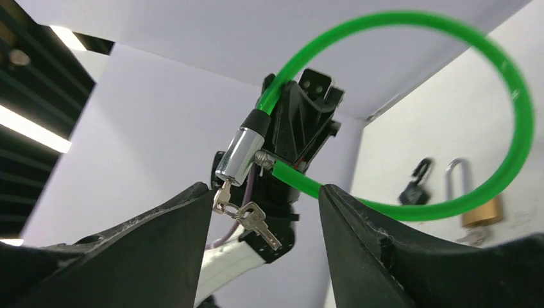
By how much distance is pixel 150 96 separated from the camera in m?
0.95

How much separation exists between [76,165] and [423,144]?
0.98 meters

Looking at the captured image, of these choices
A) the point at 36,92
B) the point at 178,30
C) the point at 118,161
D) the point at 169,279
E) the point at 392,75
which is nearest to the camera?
the point at 169,279

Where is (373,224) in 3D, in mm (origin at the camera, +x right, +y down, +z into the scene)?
(32, 22, 87)

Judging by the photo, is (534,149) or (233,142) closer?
(233,142)

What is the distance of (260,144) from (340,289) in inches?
4.79

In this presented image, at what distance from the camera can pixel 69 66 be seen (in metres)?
3.41

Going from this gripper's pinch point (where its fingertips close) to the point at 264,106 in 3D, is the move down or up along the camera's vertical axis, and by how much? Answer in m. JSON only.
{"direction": "up", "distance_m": 0.055}

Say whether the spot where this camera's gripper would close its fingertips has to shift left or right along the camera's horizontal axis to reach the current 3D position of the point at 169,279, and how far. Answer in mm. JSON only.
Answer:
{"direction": "left", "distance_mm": 29}

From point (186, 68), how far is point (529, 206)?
977 millimetres

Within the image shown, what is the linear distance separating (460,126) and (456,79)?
120 millimetres

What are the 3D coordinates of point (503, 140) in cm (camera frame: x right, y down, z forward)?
(34.0, -1.9, 40.1)

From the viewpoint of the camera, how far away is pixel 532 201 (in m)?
0.33

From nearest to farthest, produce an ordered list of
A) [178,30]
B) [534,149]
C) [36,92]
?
[534,149]
[178,30]
[36,92]

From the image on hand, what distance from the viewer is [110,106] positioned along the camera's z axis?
928 mm

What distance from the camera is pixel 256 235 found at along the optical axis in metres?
0.38

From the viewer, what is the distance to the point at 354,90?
882 millimetres

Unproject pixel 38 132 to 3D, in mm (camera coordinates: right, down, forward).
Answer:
(-2748, -250, 3259)

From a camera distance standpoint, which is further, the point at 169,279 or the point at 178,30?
the point at 178,30

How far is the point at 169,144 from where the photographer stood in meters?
0.92

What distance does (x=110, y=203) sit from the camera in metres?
0.86

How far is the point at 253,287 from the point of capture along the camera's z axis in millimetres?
854

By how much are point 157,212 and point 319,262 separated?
2.903 ft

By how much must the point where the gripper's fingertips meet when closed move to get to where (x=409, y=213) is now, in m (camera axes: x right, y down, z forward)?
(0.098, 0.023, 0.038)

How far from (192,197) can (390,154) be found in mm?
715

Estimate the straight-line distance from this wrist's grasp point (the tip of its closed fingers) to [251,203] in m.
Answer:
0.22

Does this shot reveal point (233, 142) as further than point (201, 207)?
Yes
